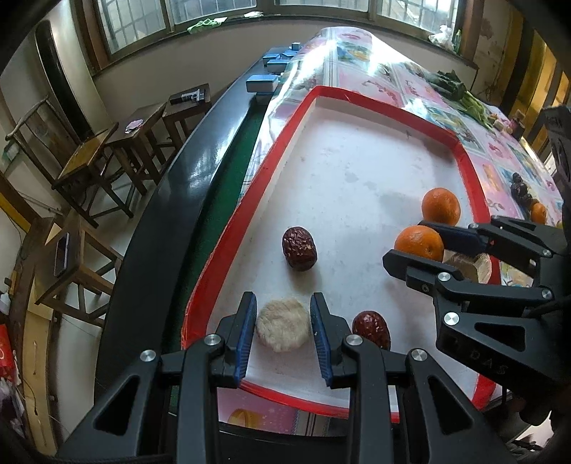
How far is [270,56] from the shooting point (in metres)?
0.354

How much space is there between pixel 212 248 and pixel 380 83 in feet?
1.252

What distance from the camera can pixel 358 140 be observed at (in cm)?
21.1

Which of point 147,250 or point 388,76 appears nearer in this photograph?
point 147,250

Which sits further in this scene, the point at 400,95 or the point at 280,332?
the point at 400,95

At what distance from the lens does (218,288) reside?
12.6 centimetres

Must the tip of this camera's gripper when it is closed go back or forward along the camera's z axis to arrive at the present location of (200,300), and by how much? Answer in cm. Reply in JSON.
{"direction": "back", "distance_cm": 1.8}

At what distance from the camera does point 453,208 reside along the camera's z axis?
13.4cm

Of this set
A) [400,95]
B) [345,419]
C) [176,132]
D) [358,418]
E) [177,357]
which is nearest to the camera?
[358,418]

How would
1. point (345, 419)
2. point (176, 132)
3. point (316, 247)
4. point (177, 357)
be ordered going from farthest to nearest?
point (176, 132) > point (316, 247) > point (345, 419) > point (177, 357)

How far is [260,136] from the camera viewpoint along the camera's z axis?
0.709ft

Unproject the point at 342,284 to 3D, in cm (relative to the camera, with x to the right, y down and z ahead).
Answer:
(3.9, 2.8, 13.8)

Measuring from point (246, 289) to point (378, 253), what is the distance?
96 mm

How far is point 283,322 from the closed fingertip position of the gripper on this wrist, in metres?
0.024

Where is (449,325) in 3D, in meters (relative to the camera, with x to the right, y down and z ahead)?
(0.065, 0.033, 0.063)

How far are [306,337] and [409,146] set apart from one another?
23.7cm

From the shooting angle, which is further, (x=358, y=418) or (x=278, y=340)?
(x=278, y=340)

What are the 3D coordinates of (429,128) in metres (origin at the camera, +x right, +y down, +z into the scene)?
(0.183, -0.141, 0.204)

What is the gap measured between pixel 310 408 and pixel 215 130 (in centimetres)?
28.1

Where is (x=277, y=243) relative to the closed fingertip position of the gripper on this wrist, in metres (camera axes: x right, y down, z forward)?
(-0.004, -0.033, 0.023)

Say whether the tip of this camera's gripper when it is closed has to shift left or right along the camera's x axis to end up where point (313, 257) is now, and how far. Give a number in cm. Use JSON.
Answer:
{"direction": "right", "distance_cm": 1.9}

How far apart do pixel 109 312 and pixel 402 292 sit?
227 mm

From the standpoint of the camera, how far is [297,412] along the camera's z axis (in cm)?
10.3

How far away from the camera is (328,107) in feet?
0.776

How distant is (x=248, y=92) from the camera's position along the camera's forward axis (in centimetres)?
26.1

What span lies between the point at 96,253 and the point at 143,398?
4.595 ft

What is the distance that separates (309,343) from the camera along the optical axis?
0.398 feet
